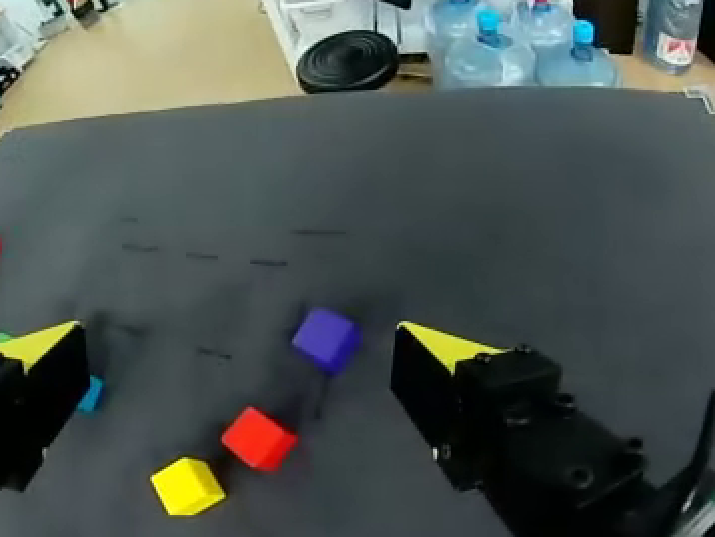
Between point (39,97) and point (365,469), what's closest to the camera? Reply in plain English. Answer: Of point (39,97) and point (365,469), the one in front from the camera's view is point (365,469).
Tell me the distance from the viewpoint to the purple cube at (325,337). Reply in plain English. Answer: Measured from the camera, the purple cube at (325,337) is 267 mm away.
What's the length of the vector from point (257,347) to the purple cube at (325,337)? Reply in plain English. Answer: distance from point (257,347) to the purple cube at (325,337) is roughly 67 mm
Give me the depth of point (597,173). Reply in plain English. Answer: In this image, the depth of point (597,173) is roughly 320 mm.
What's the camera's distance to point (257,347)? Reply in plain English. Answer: The distance from the camera to point (257,347) is 306 mm.
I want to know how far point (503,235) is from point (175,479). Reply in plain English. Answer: A straight line from point (503,235) to point (175,479) would be 284 mm long.
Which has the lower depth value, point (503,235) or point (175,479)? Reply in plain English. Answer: Comparing point (503,235) and point (175,479), the smaller distance from the camera belongs to point (175,479).
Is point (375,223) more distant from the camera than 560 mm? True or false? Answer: false
